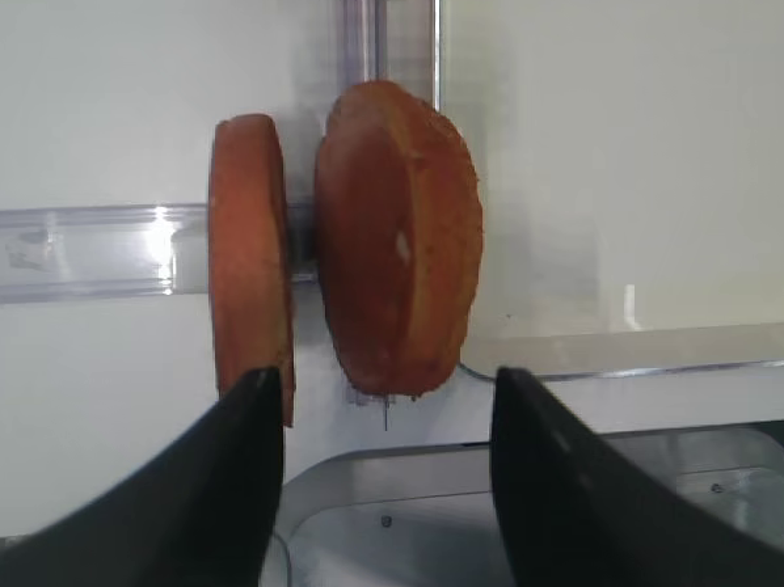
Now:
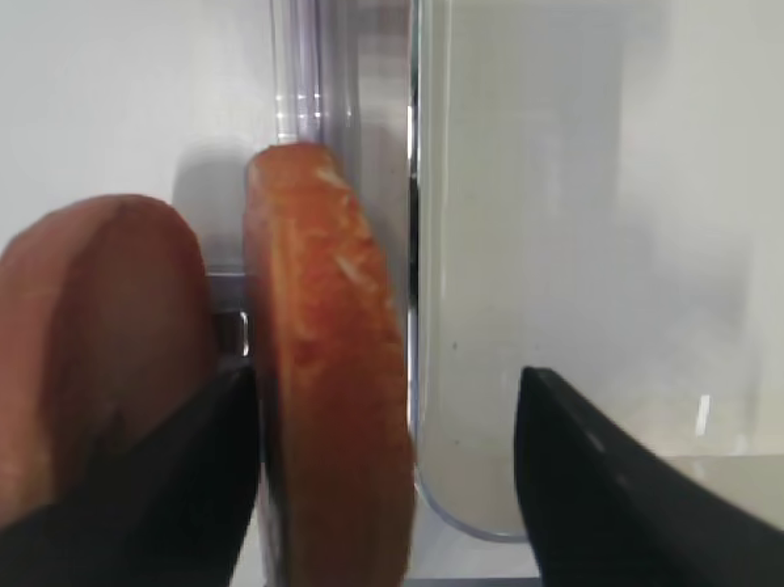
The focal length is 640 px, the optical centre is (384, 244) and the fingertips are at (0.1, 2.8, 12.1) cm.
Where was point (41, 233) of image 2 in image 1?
[238, 121]
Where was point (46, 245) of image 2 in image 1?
[243, 127]
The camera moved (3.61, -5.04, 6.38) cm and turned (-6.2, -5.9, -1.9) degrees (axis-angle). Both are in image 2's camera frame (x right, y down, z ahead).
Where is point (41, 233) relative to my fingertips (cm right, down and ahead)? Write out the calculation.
Match in image 1: (238, 121)
Lens distortion: small
With the camera's turn undone = (238, 121) rotated by (6.2, 5.9, 1.9) degrees = (308, 46)
Parallax in x = 308 - 41 = 267 px
Pixels from centre = 308 - 384 = -76 px
Depth = (focal length * move right - pixels from centre * move ahead) / parallax = (640 * 3.61 - (-76) * 6.38) / 267 = (2310.4 - (-484.88)) / 267 = 2795.28 / 267 = 10.5 cm
Right of the camera = (x - centre x) * depth / focal length = (41 - 384) * 10.5 / 640 = -5.6 cm
Down from the camera = (y - centre y) * depth / focal length = (233 - 244) * 10.5 / 640 = -0.2 cm
From the fingertips = (right, down, depth) - fingertips = (-5.6, -0.2, 10.5) - (0.1, 2.8, 12.1) = (-5.7, -3.0, -1.6) cm
Between the fingers? no
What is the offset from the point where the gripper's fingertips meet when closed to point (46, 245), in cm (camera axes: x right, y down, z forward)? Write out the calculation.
Match in image 1: (243, 127)
Lens distortion: small
With the camera's turn undone = (243, 127) rotated by (6.2, 5.9, 1.9) degrees = (313, 53)
Parallax in x = 313 - 46 = 267 px
Pixels from centre = 313 - 384 = -71 px
Depth = (focal length * move right - pixels from centre * move ahead) / parallax = (640 * 3.61 - (-71) * 6.38) / 267 = (2310.4 - (-452.98)) / 267 = 2763.38 / 267 = 10.3 cm
Right of the camera = (x - centre x) * depth / focal length = (46 - 384) * 10.3 / 640 = -5.4 cm
Down from the camera = (y - centre y) * depth / focal length = (245 - 244) * 10.3 / 640 = 0.0 cm
From the fingertips = (right, down, depth) - fingertips = (-5.4, 0.0, 10.3) - (0.1, 2.8, 12.1) = (-5.5, -2.8, -1.8) cm
Between the fingers? no
